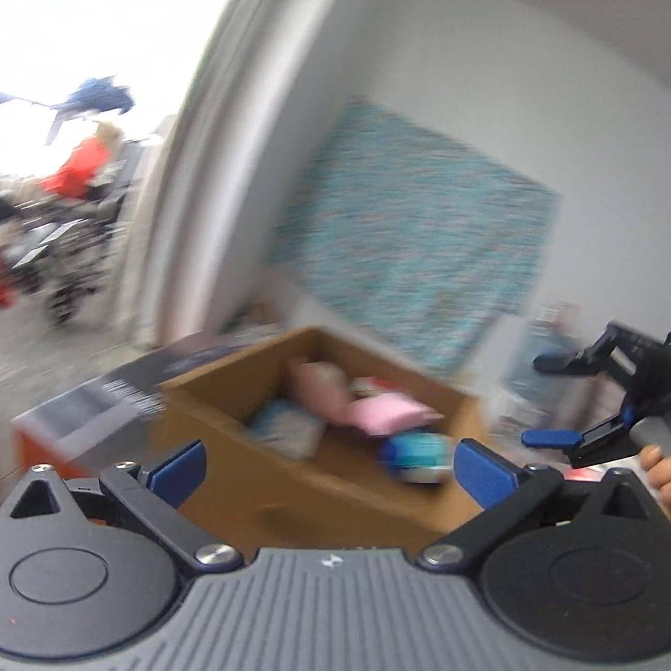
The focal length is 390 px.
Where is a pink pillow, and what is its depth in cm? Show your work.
Position in the image: (392, 416)
Edges: (350, 424), (423, 404)
Apparent span = sqrt((423 - 350)**2 + (424 - 404)**2) = 76 px
Actual span ~ 10.9 cm
Distance from the camera = focal length * actual span / apparent span = 390 * 10.9 / 76 = 55.9 cm
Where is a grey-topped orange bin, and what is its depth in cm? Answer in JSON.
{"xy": [84, 429], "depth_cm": 39.6}
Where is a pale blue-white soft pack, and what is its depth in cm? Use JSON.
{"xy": [288, 426], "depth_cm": 48.3}
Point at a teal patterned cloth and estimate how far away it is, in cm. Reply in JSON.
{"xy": [415, 238], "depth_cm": 188.0}
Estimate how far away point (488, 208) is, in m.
1.77
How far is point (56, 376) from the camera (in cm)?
105.5
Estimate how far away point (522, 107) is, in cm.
165.5
